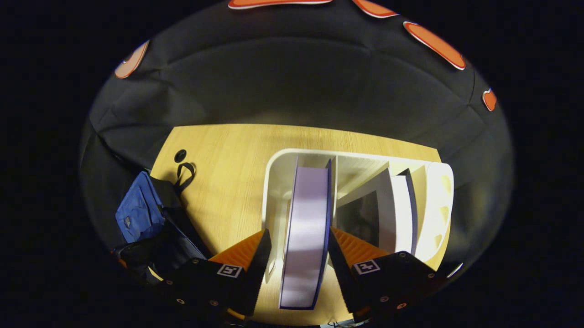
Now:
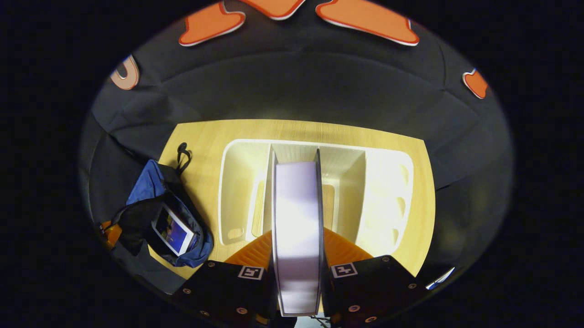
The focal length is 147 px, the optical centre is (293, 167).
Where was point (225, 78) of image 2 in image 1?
[258, 65]
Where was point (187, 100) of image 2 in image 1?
[193, 95]
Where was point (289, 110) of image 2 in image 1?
[320, 115]
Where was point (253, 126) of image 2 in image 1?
[271, 133]
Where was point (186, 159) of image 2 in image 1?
[188, 174]
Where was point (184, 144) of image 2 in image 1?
[183, 151]
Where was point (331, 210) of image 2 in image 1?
hidden
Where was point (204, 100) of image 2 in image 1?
[217, 96]
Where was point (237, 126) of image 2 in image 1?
[251, 133]
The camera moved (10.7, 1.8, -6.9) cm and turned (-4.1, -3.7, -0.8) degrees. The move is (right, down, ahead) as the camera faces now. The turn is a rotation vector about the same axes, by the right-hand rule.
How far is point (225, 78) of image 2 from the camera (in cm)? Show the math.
In image 1: (258, 65)
Lens distortion: too large to triangulate
Depth ≈ 24.2 cm
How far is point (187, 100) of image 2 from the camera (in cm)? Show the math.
In image 1: (193, 95)
Lens distortion: too large to triangulate
Depth ≈ 31.7 cm
